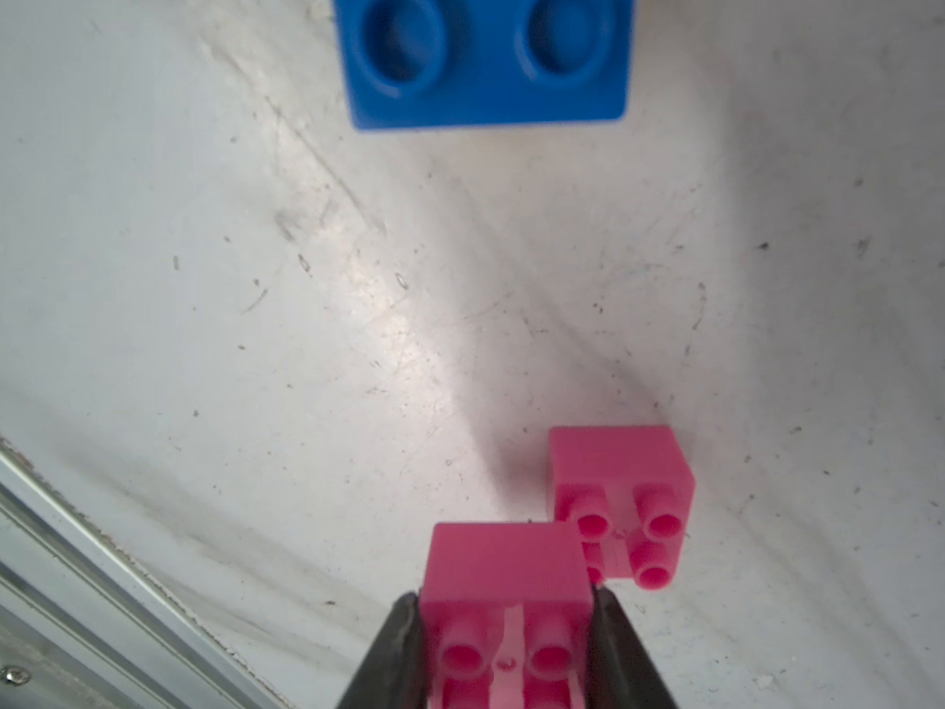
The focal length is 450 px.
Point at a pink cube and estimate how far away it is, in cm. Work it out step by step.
Pixel: (622, 489)
Edges: (549, 507), (689, 507)
Size in pixels = 689 - 549 = 140 px
True size: about 3.2 cm
Distance = focal length * true size / size in pixels = 450 * 3.2 / 140 = 10.3 cm
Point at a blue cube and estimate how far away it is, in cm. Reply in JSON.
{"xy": [474, 39], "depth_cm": 4.6}
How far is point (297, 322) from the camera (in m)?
0.10
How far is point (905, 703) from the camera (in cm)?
17.4
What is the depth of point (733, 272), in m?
0.10
